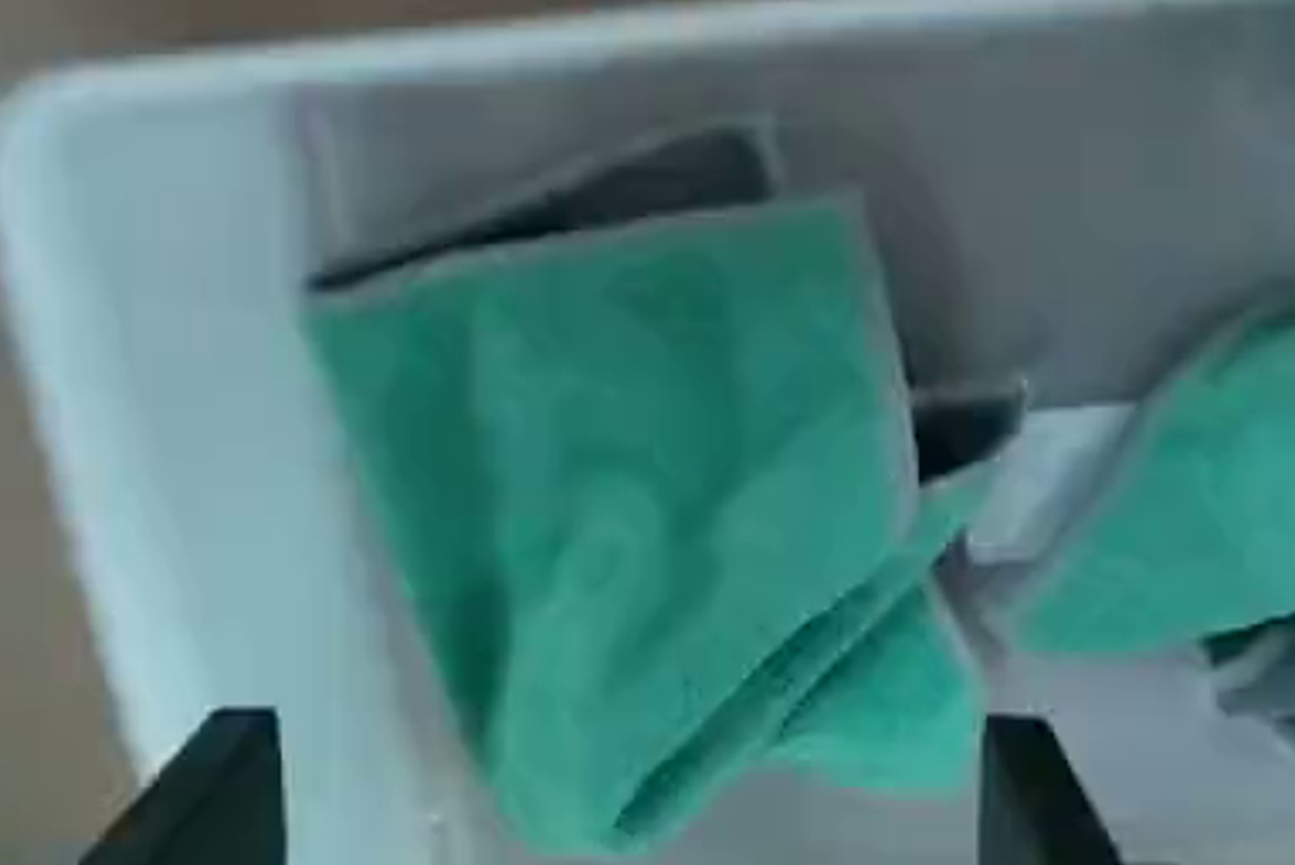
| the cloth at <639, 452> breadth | 4.6 inches |
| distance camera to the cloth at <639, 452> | 9.8 inches |
